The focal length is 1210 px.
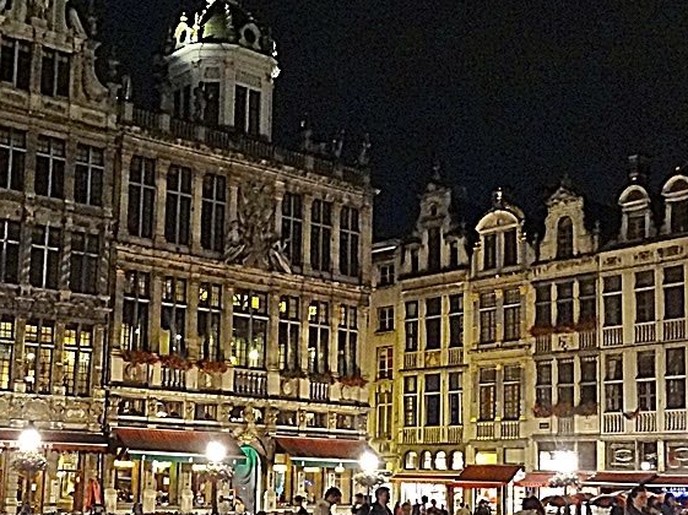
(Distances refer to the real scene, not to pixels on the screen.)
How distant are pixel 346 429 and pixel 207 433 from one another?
7.73 metres

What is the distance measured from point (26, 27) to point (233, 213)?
424 inches

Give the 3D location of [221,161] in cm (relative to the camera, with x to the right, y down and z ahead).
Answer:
(-491, -382, 4864)

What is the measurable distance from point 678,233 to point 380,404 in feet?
55.9

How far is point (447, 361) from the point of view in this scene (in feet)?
183

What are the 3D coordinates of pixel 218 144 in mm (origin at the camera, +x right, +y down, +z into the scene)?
(-5002, -4498, 48622)

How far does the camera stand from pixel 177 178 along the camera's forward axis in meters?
47.7

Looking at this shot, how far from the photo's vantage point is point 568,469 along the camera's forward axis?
1971 inches

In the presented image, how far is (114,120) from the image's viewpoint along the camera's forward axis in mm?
45414

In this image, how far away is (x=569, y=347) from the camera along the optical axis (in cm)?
5118

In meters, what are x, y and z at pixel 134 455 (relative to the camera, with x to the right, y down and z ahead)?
(-7.41, 7.00, 42.33)

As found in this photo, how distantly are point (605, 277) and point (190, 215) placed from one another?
1745 centimetres

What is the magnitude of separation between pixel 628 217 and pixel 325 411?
1505 cm

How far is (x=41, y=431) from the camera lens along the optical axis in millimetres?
41070

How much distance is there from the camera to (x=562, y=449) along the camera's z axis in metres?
50.6

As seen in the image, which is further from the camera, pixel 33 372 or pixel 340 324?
pixel 340 324

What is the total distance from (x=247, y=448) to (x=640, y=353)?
16347 mm

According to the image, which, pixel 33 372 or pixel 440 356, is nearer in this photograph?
pixel 33 372

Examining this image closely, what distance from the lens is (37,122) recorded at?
4345 centimetres

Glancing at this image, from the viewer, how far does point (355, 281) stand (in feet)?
173
